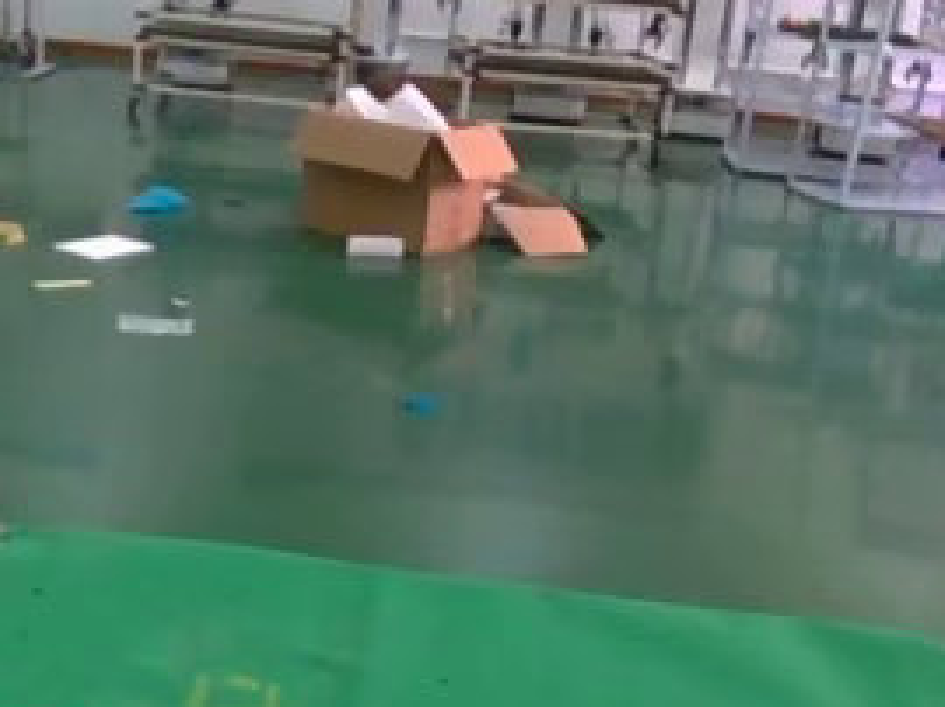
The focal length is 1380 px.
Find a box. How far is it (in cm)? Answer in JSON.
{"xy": [376, 180], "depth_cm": 424.4}
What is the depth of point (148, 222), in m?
4.456
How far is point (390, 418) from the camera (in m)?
3.113
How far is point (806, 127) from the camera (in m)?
5.852
